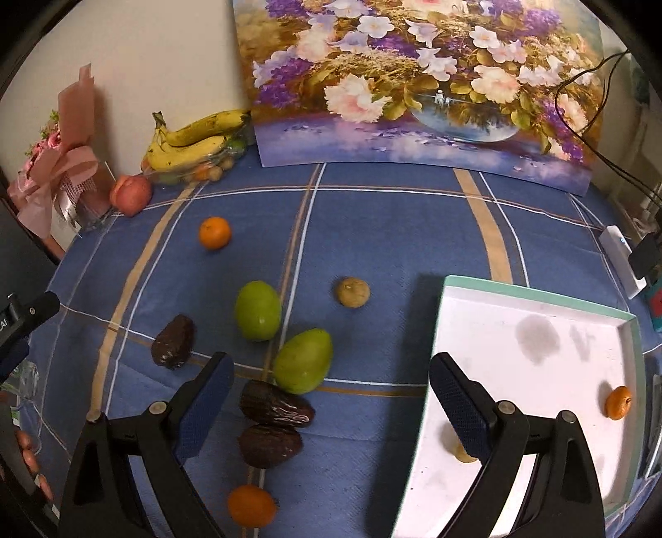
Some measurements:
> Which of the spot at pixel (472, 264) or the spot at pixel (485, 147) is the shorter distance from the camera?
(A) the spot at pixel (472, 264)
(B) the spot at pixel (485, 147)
(A) the spot at pixel (472, 264)
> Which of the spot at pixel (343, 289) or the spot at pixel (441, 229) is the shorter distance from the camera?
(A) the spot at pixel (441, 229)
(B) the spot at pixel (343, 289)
(B) the spot at pixel (343, 289)
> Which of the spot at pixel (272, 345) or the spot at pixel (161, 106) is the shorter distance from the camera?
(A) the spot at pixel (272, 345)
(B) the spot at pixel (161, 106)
(A) the spot at pixel (272, 345)
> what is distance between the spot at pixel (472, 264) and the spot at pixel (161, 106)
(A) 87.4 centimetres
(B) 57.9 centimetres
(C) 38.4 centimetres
(B) 57.9 centimetres
